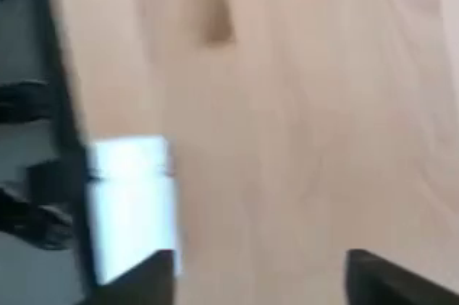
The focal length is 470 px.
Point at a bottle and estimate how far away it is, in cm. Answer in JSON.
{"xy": [129, 208], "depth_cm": 25.5}
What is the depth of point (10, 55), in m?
1.059
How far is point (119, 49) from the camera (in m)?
0.256
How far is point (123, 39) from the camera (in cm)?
25.5
